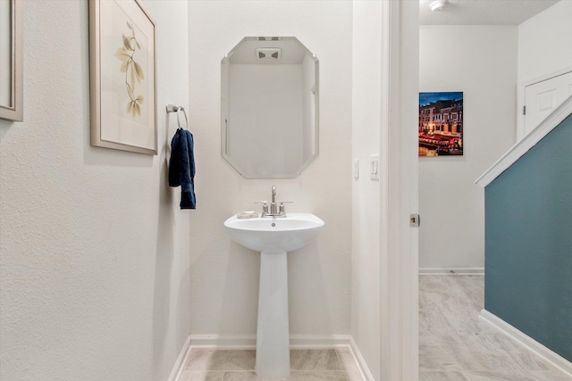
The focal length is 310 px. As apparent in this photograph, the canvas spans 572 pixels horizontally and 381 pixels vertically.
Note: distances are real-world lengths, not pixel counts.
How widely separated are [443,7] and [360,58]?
75.3 inches

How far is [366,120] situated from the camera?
5.35 ft

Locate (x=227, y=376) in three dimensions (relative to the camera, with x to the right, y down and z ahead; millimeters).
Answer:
(-315, 1001, 1688)

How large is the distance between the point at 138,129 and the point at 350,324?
1.65m

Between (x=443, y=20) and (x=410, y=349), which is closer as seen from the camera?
(x=410, y=349)

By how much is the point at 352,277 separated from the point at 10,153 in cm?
176

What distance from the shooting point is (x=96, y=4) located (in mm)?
866

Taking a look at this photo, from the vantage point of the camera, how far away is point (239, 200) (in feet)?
6.46

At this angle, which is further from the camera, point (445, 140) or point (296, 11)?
point (445, 140)

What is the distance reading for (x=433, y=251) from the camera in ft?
11.2

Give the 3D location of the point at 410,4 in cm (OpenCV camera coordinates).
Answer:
(50, -74, 125)

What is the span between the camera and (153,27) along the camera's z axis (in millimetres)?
1312

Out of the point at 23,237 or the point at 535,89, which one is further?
the point at 535,89

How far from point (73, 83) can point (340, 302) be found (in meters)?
1.79

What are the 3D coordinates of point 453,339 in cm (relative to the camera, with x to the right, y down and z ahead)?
(109, 97, 204)

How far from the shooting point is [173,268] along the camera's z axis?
163 cm

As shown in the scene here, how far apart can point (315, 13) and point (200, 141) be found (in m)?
1.07

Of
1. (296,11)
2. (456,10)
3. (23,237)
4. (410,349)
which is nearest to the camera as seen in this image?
(23,237)

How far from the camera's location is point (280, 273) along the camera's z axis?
1.69 metres

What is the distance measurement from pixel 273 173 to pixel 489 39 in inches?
120

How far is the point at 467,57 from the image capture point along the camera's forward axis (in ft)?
11.0

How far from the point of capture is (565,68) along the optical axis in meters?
2.90

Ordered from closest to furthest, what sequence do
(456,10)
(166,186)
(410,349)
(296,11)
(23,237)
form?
(23,237) → (410,349) → (166,186) → (296,11) → (456,10)
